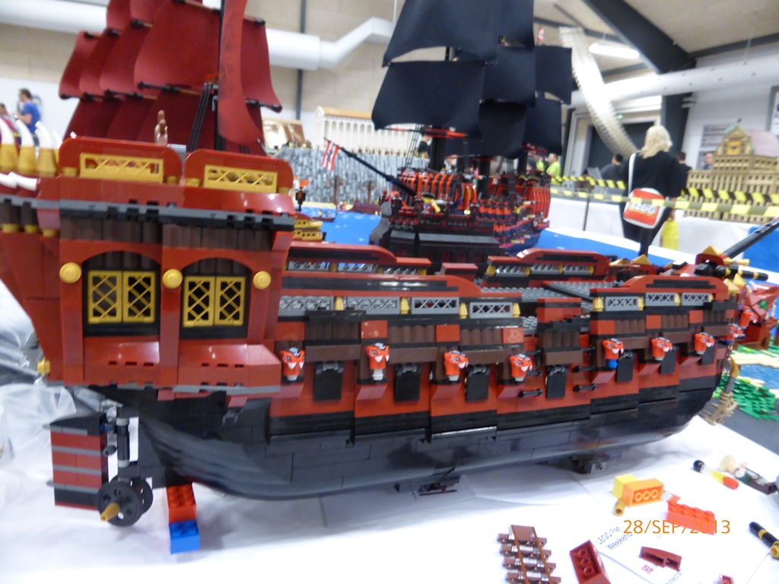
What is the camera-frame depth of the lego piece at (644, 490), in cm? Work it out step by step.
Edge pixels: (619, 498), (663, 491)
True span across the line of sight ≈ 3.5 cm
Apparent span = √((663 - 619)² + (498 - 491)²) = 45 px
Focal length ≈ 540 px
Distance = focal length × true span / apparent span = 540 × 3.5 / 45 = 42.0 cm
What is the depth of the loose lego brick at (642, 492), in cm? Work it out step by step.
Edge pixels: (620, 498), (663, 491)
True span across the line of sight ≈ 3.5 cm
Apparent span = √((663 - 620)² + (498 - 491)²) = 44 px
Distance = focal length × true span / apparent span = 540 × 3.5 / 44 = 43.0 cm
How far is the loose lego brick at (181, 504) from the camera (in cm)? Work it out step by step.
Edge pixels: (181, 485), (181, 522)
True span across the line of sight ≈ 2.4 cm
Apparent span = 522 - 485 = 37 px
Distance = focal length × true span / apparent span = 540 × 2.4 / 37 = 35.0 cm
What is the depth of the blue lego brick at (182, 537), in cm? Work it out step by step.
Edge pixels: (184, 520), (184, 552)
True span across the line of sight ≈ 1.9 cm
Apparent span = 552 - 520 = 32 px
Distance = focal length × true span / apparent span = 540 × 1.9 / 32 = 32.1 cm
